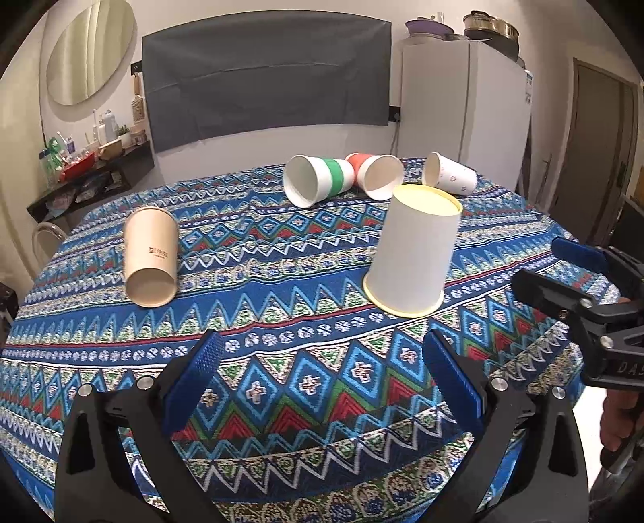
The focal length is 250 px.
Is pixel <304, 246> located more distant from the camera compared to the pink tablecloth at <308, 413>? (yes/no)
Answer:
not visible
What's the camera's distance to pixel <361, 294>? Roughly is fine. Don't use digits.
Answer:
twenty-one centimetres
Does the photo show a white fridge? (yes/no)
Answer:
yes
